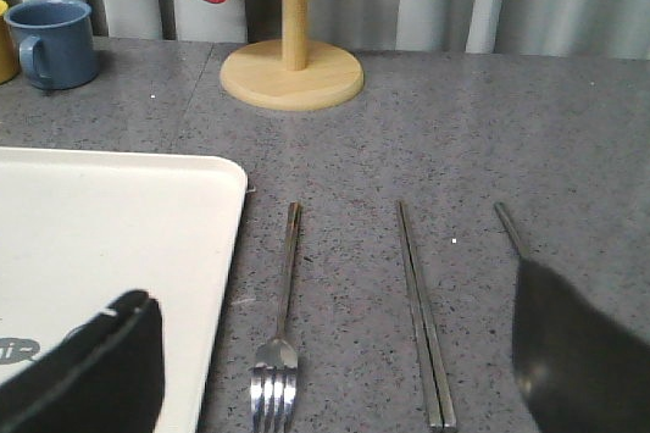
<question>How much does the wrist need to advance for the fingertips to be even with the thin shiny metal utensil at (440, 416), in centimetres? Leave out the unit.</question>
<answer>14.9</answer>
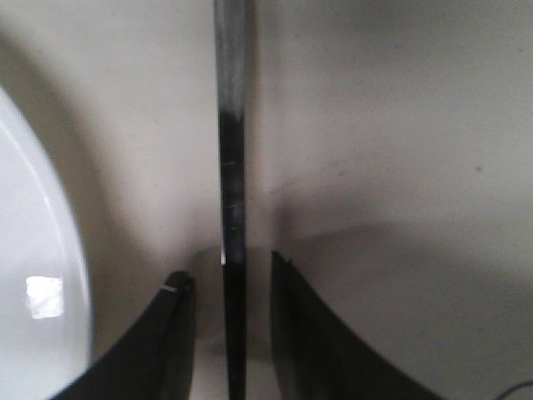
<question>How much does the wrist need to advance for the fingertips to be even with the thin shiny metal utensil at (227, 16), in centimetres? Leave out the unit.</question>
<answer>3.4</answer>
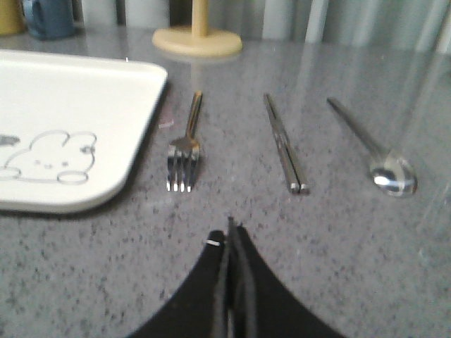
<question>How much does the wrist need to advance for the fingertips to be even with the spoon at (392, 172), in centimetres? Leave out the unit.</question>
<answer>16.3</answer>
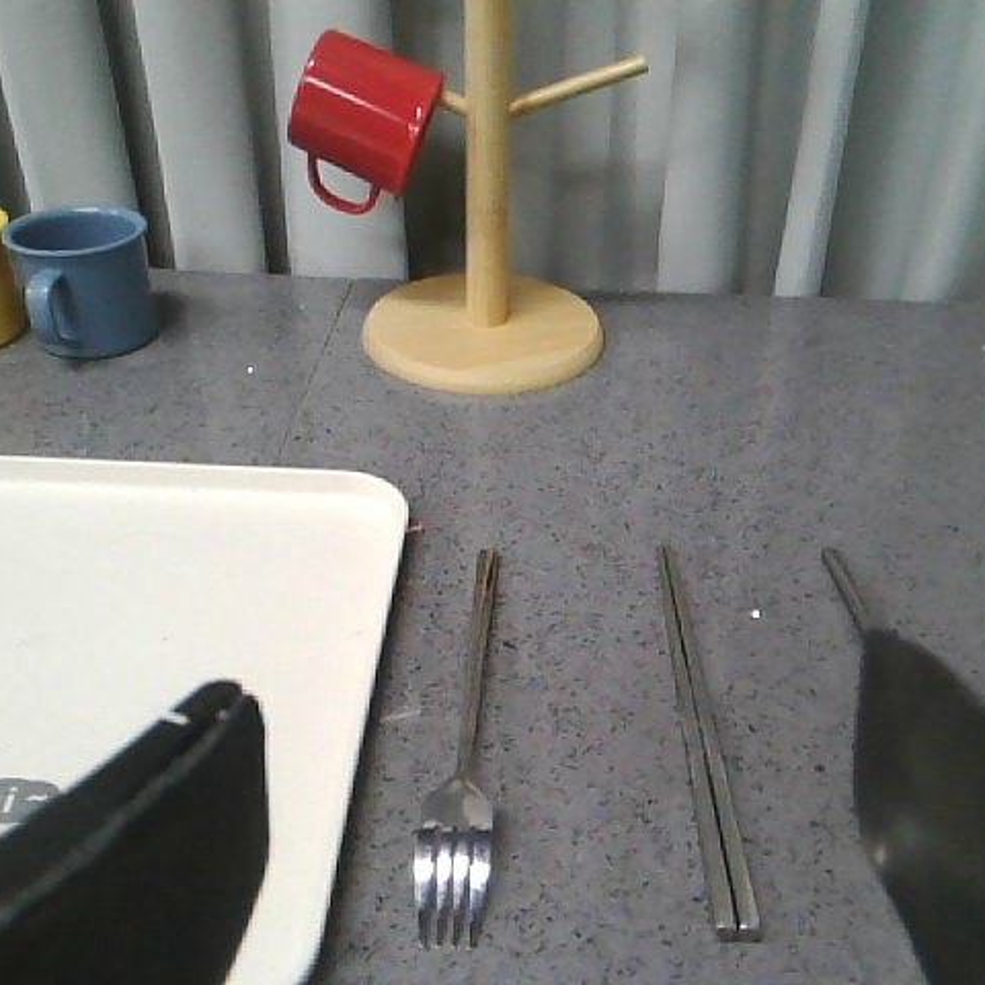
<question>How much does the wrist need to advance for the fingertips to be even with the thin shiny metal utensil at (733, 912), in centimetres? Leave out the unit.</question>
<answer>14.8</answer>
